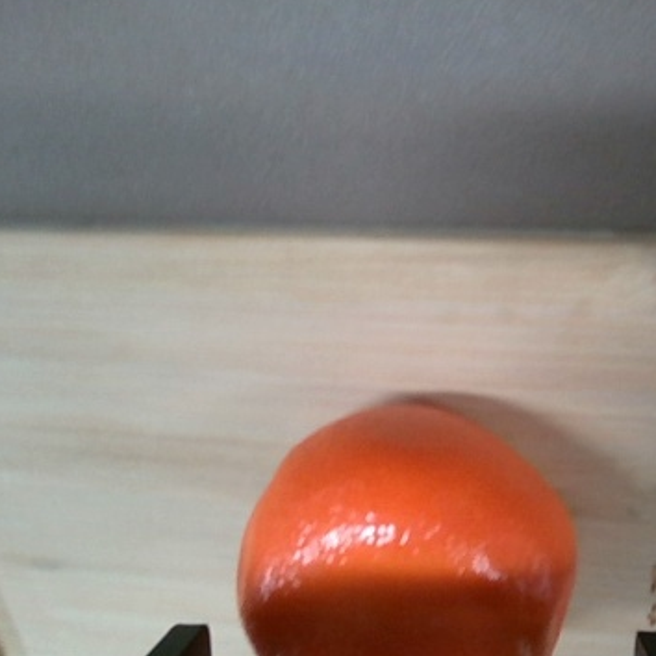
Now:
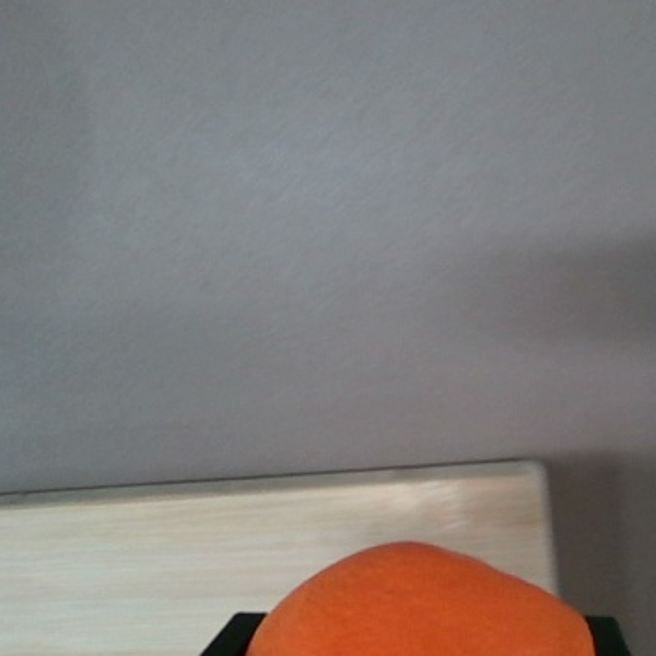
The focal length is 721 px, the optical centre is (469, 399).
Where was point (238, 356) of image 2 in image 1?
[408, 40]
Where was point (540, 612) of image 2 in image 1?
moved
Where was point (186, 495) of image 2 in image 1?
[318, 235]
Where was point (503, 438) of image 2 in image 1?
out of view
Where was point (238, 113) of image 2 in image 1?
out of view
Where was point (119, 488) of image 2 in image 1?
[219, 223]
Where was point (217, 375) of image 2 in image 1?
[374, 67]
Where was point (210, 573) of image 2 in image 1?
[340, 347]
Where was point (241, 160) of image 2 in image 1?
out of view
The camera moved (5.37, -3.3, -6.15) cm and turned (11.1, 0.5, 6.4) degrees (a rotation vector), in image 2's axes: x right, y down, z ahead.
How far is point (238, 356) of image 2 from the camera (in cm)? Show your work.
Same point in image 1: (408, 40)
Lens distortion: small
Without the rotation = (408, 40) rotated by (-11.1, -0.5, -6.4) degrees = (377, 209)
Shift in y = 209 - 356 = -147 px
Pixels from centre = 209 - 399 = -190 px
Depth = (focal length * move down - pixels from centre * move ahead) / shift = (721 * (-3.3) - (-190) * (-6.15)) / (-147) = (-2379.3 - 1168.5) / (-147) = -3547.8 / (-147) = 24.1 cm
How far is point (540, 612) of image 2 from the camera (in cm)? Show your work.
Same point in image 1: it moved, so can't triangulate
Depth ≈ 12.9 cm
